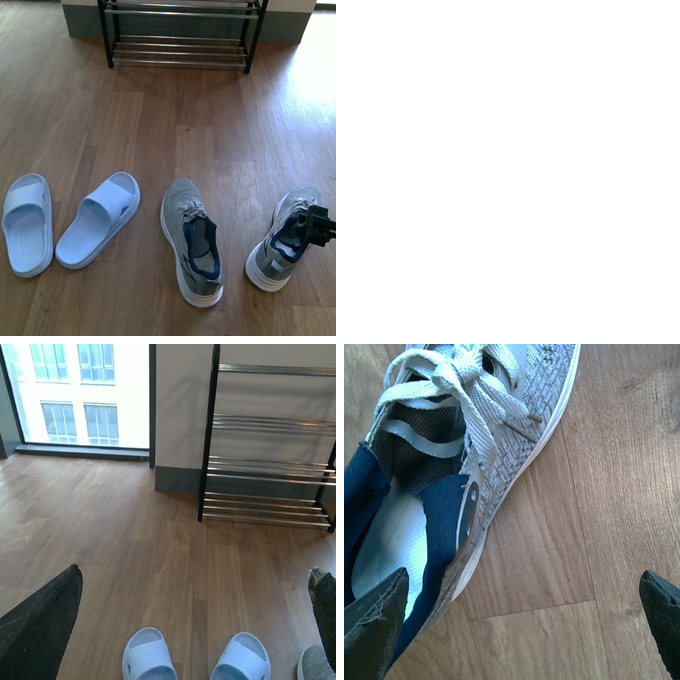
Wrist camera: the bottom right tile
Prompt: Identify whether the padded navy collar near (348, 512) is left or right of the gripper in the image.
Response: Left

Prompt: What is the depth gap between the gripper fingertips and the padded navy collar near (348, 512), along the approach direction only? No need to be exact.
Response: About 2 centimetres

